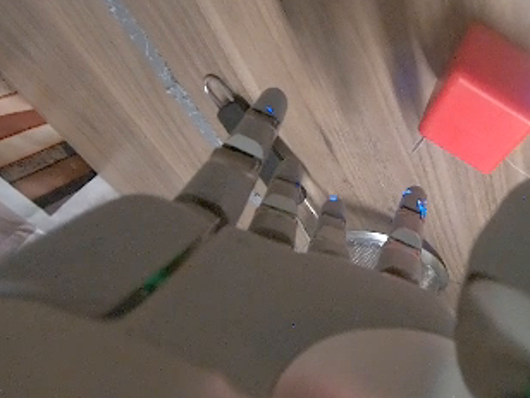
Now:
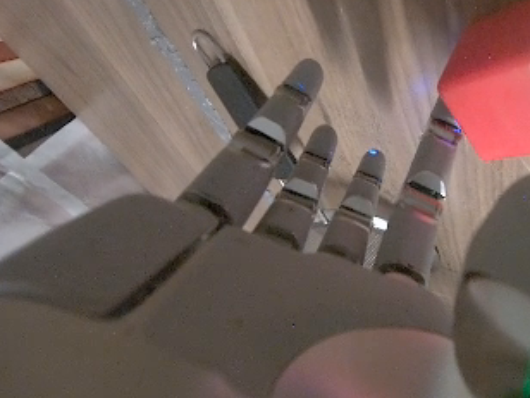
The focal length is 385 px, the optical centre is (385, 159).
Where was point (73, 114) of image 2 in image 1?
[94, 171]
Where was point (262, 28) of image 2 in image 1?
[264, 66]
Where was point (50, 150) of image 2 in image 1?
[74, 206]
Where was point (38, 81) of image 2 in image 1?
[64, 143]
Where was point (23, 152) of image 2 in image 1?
[49, 210]
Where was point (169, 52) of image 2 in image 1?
[183, 99]
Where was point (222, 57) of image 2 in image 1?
[231, 97]
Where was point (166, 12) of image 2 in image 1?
[179, 63]
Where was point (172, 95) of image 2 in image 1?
[186, 139]
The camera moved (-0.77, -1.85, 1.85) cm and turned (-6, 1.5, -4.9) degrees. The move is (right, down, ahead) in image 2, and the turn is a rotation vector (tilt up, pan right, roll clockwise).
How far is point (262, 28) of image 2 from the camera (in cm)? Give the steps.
Match in image 1: (264, 66)
Lens distortion: small, but non-square pixels can throw off triangulation
Estimated depth ≈ 22.2 cm
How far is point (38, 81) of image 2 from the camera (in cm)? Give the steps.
Match in image 1: (64, 143)
Lens distortion: small, but non-square pixels can throw off triangulation
Estimated depth ≈ 42.2 cm
